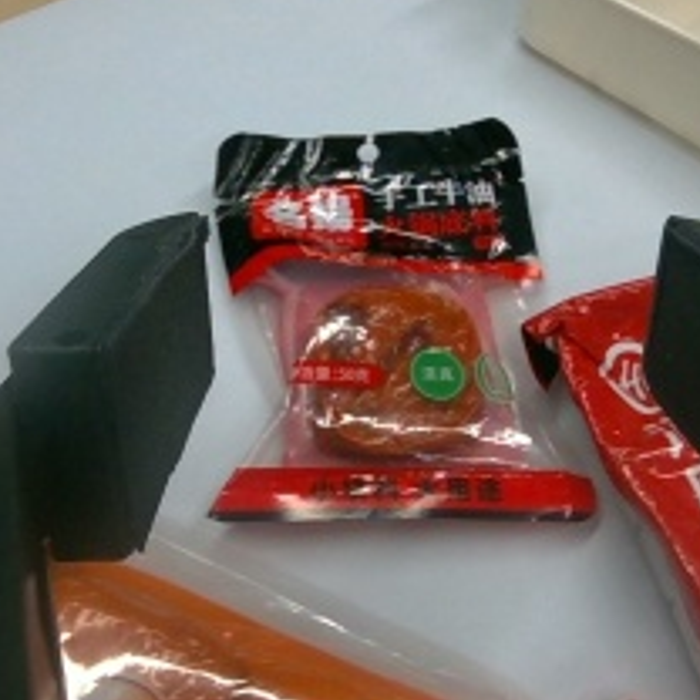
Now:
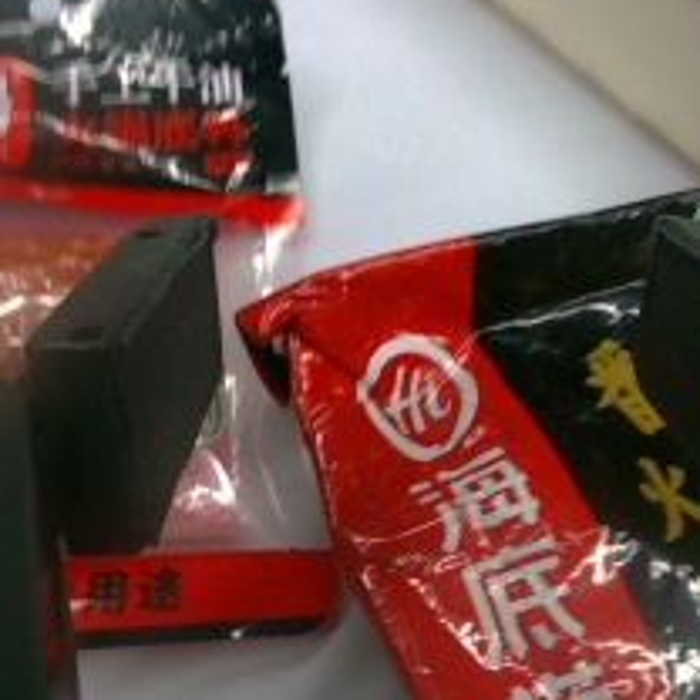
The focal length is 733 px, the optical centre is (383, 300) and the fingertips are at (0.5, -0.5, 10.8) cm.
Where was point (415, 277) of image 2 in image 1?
[630, 301]
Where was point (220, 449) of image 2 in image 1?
[512, 408]
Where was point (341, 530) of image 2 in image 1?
[608, 448]
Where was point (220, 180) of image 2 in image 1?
[484, 252]
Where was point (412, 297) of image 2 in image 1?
[628, 315]
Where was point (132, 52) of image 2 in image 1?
[423, 175]
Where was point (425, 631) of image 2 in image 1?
[665, 501]
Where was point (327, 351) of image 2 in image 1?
[582, 346]
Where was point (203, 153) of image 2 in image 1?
[472, 236]
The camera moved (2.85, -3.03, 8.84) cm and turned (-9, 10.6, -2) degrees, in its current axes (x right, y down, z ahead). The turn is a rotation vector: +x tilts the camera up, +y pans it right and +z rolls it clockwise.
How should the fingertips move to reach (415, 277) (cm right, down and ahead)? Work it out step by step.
Same point in image 1: (630, 301)
Lens distortion: small
Corrected for the turn = (630, 301) rotated by (9, -10.6, 2) degrees = (490, 193)
Parallax in y = 193 - 277 = -84 px
Pixels from centre = 193 - 300 = -107 px
Depth = (focal length * move down - pixels from centre * move ahead) / parallax = (733 * (-3.03) - (-107) * 8.84) / (-84) = (-2220.99 - (-945.88)) / (-84) = -1275.11 / (-84) = 15.2 cm
Right of the camera = (x - centre x) * depth / focal length = (415 - 383) * 15.2 / 733 = 0.7 cm
Down from the camera = (y - centre y) * depth / focal length = (277 - 300) * 15.2 / 733 = -0.5 cm
From the fingertips = (right, down, depth) - fingertips = (0.7, -0.5, 15.2) - (0.5, -0.5, 10.8) = (0.2, 0.0, 4.4) cm
Would the fingertips close on that exact spot? no
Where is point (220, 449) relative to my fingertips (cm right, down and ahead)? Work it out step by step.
Same point in image 1: (512, 408)
Lens distortion: small
Corrected for the turn = (512, 408) rotated by (9, -10.6, 2) degrees = (372, 293)
Parallax in y = 293 - 449 = -156 px
Pixels from centre = 293 - 300 = -7 px
Depth = (focal length * move down - pixels from centre * move ahead) / parallax = (733 * (-3.03) - (-7) * 8.84) / (-156) = (-2220.99 - (-61.88)) / (-156) = -2159.11 / (-156) = 13.8 cm
Right of the camera = (x - centre x) * depth / focal length = (220 - 383) * 13.8 / 733 = -3.1 cm
Down from the camera = (y - centre y) * depth / focal length = (449 - 300) * 13.8 / 733 = 2.8 cm
From the fingertips = (right, down, depth) - fingertips = (-3.1, 2.8, 13.8) - (0.5, -0.5, 10.8) = (-3.6, 3.3, 3.0) cm
Would the fingertips close on that exact spot? no
